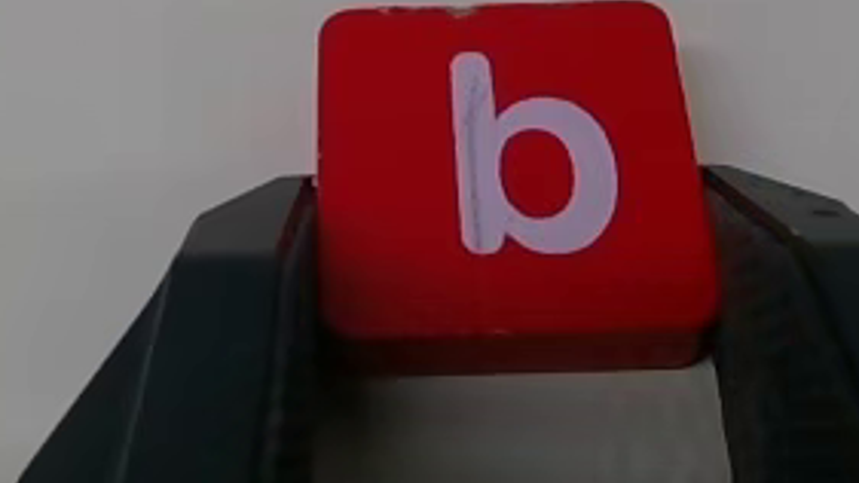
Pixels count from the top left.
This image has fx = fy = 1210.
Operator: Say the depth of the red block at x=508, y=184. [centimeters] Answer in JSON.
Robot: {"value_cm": 9.2}
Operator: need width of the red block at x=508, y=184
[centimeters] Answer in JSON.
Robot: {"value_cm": 2.9}
